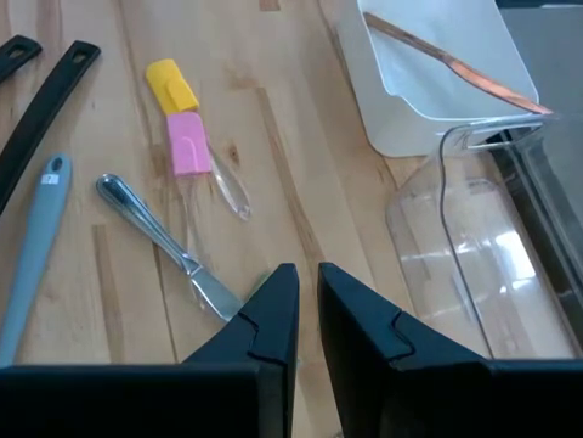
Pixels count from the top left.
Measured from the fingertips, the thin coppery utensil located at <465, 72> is 0.353 m away.
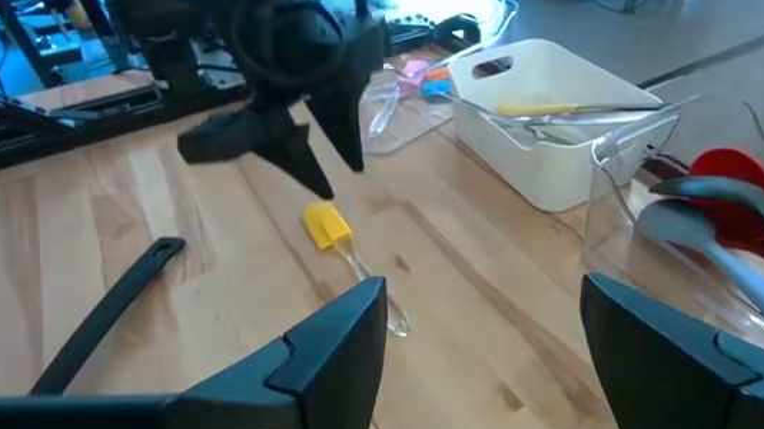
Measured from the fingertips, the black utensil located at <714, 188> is 0.306 m away.
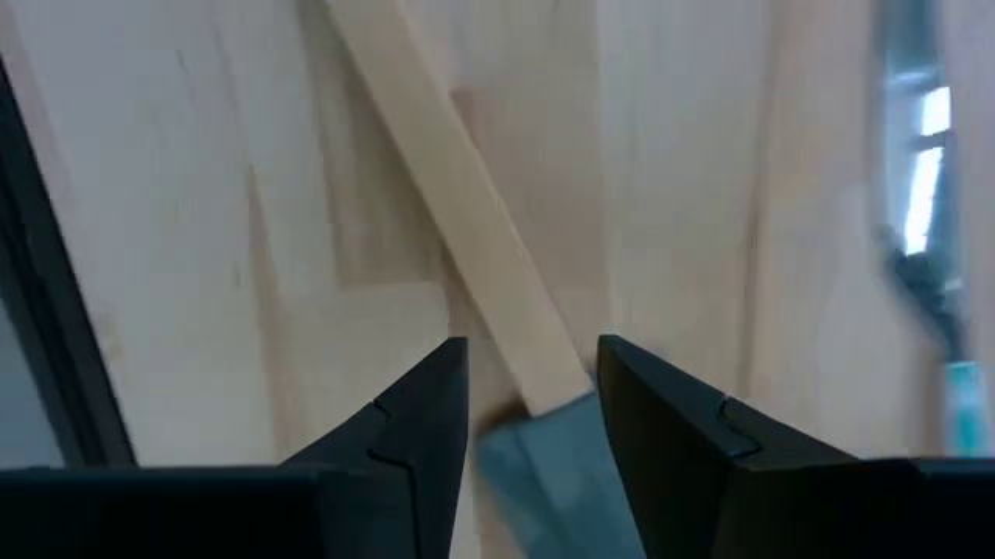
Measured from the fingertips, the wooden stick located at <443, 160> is 0.056 m away.
